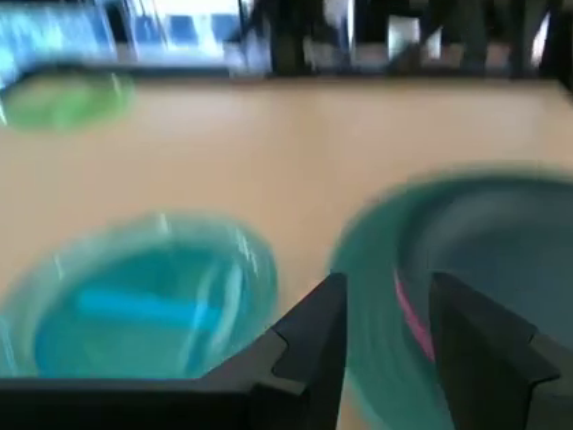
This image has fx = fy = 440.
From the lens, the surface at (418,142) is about 17.6in away.
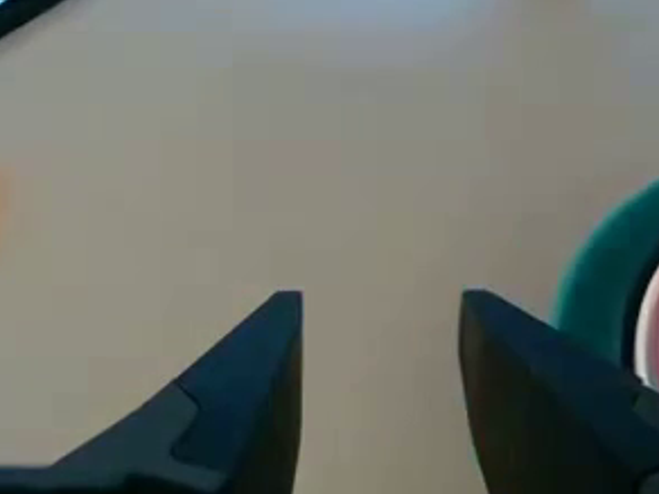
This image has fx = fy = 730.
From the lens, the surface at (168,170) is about 14.7in away.
